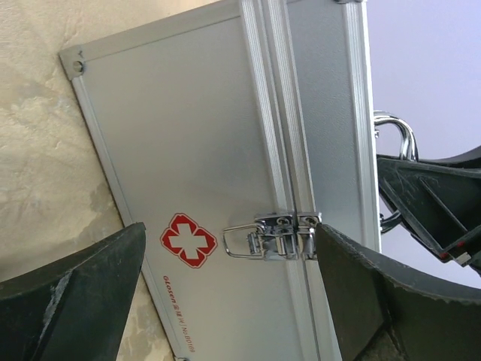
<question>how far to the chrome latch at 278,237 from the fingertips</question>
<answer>27 millimeters</answer>
